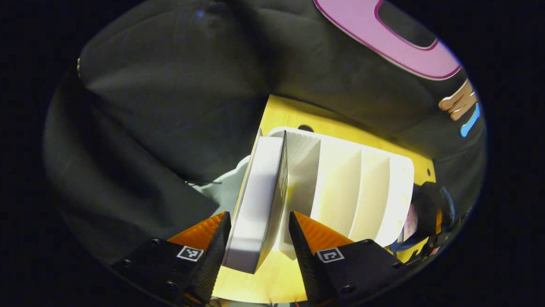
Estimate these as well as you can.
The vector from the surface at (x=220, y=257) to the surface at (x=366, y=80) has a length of 40.2 cm.
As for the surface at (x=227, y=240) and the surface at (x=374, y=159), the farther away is the surface at (x=374, y=159).
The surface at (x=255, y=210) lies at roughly 10.1 cm from the camera.
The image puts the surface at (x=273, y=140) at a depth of 13.3 cm.
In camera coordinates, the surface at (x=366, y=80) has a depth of 24.7 cm.
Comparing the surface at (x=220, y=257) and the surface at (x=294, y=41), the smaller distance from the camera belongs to the surface at (x=220, y=257).
